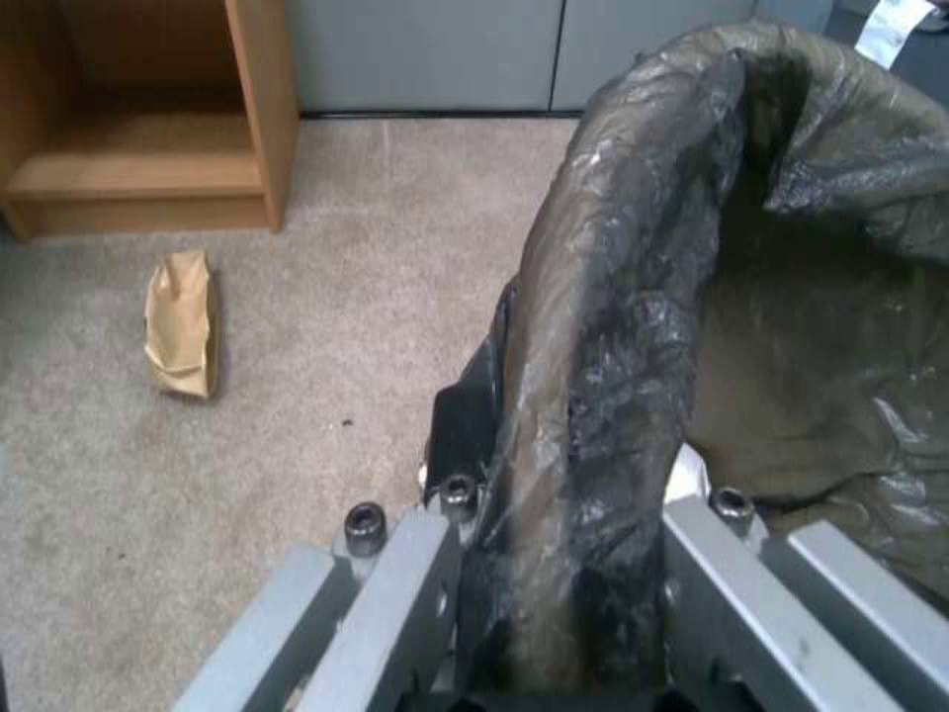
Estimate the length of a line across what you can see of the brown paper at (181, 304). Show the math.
True size: about 19.4 cm
Edge pixels: (181, 252), (181, 394)
Apparent size = 394 - 252 = 142 px
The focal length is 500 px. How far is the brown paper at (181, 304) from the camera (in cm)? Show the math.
Depth = focal length * true size / apparent size = 500 * 19.4 / 142 = 68.3 cm
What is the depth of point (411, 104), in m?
1.123
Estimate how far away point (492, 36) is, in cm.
105.3
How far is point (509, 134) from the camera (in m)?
1.144
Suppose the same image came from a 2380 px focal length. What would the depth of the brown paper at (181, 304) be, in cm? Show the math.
Depth = focal length * true size / apparent size = 2380 * 19.4 / 142 = 325.2 cm
